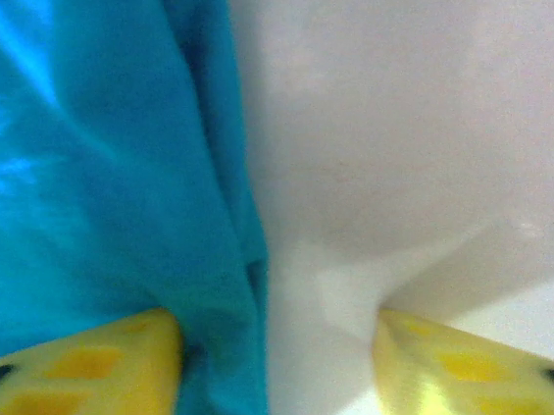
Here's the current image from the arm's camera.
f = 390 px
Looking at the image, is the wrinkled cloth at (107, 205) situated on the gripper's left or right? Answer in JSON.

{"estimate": "left"}

